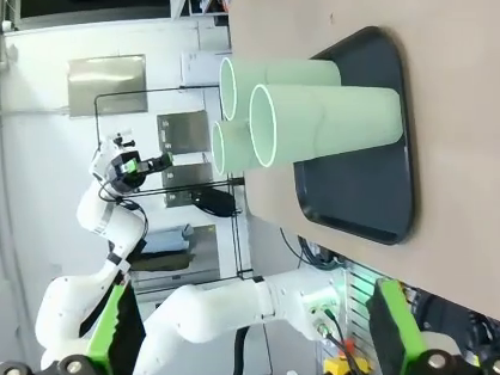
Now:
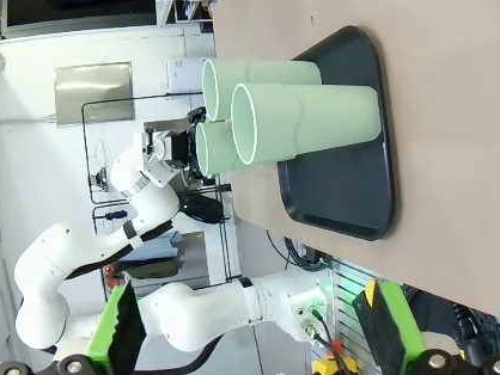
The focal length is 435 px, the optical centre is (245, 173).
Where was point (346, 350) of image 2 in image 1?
[358, 350]
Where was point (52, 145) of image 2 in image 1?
[64, 136]
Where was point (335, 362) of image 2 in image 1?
[347, 362]
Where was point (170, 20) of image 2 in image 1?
[184, 13]
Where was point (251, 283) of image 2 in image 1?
[263, 279]
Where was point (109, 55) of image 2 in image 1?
[122, 47]
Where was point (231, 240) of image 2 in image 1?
[243, 234]
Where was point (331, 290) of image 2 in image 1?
[345, 290]
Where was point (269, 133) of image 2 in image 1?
[289, 135]
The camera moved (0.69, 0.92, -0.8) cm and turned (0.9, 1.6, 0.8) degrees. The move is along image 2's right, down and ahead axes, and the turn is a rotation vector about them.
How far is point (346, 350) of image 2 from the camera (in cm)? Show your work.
In image 1: (358, 350)
Lens distortion: too large to triangulate
Estimated depth ≈ 91.0 cm
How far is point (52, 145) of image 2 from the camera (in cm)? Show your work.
In image 1: (64, 136)
Lens distortion: too large to triangulate
Estimated depth ≈ 402.8 cm
